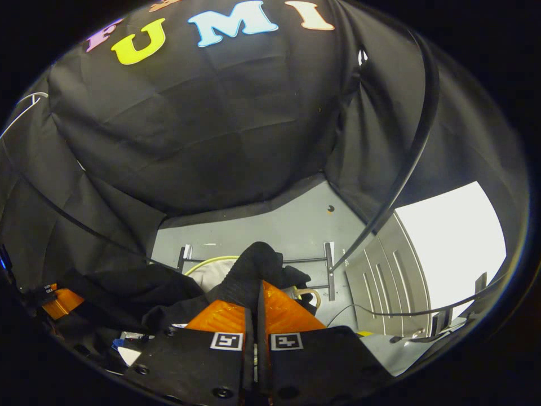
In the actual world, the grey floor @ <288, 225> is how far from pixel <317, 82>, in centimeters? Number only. 95.4
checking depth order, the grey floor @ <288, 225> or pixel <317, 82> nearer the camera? pixel <317, 82>
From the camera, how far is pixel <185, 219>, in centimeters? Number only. 125.0
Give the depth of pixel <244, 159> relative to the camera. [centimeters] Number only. 101.6
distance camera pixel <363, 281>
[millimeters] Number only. 566
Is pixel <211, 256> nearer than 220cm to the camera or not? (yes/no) yes
